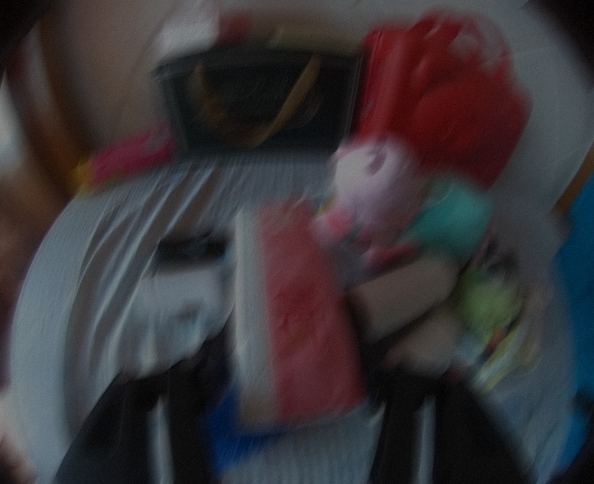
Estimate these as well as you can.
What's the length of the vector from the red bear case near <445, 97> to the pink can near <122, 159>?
around 0.481 meters
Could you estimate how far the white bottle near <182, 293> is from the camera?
around 0.171 meters
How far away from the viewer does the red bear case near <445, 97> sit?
around 0.186 meters
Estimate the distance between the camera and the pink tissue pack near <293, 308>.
around 0.088 meters
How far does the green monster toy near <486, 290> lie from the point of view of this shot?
around 0.154 meters
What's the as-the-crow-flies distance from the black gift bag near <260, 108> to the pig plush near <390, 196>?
around 0.224 meters
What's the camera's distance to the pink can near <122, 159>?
around 0.277 meters
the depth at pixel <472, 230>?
around 0.161 meters
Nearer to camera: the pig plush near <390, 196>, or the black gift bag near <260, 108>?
the pig plush
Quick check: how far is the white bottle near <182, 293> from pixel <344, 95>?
around 0.305 meters
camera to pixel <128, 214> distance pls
around 0.267 meters
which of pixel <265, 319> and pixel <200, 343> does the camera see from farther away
pixel <200, 343>
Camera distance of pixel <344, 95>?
around 0.251 meters
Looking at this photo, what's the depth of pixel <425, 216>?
around 0.175 meters
